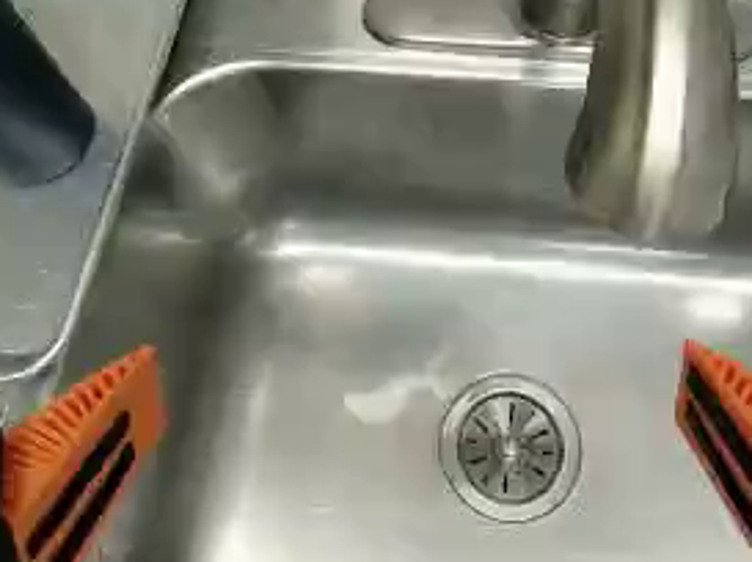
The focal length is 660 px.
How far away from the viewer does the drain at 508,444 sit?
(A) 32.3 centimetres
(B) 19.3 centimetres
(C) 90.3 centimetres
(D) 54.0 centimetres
(D) 54.0 centimetres
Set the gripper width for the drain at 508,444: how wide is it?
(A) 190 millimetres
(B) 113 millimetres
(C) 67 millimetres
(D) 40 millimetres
(B) 113 millimetres
